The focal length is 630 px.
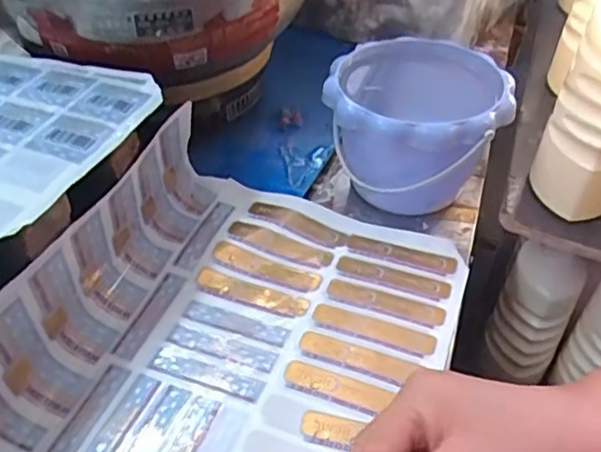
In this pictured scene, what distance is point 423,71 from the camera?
599 millimetres

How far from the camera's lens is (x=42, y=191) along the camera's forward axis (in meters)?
0.394

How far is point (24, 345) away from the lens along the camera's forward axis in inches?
16.50

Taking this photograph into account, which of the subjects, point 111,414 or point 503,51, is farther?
point 503,51

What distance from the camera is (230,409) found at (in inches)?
16.77

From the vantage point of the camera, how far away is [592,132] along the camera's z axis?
0.479 meters

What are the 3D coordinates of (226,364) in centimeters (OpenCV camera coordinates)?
(-5.3, 9.9, 45.4)

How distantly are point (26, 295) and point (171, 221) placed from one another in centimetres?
16.4

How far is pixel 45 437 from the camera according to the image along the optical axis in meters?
0.410

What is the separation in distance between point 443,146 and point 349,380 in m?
0.190

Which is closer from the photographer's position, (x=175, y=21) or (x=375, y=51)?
(x=175, y=21)

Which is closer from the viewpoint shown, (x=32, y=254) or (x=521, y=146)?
(x=32, y=254)

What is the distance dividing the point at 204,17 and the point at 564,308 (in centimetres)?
43.2

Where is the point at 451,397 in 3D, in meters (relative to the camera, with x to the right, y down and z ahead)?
(0.076, 0.086, 0.316)

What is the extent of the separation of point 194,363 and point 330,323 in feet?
0.346

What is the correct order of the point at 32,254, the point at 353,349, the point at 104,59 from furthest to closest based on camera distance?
the point at 104,59 → the point at 353,349 → the point at 32,254

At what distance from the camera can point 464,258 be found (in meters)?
0.540

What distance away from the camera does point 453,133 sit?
491 millimetres

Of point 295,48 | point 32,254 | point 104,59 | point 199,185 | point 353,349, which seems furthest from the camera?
point 295,48

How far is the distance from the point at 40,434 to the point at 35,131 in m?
0.204

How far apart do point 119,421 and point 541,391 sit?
26.6 centimetres

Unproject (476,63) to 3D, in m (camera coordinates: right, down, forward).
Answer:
(0.158, -0.145, 0.568)

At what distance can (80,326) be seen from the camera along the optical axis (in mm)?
465
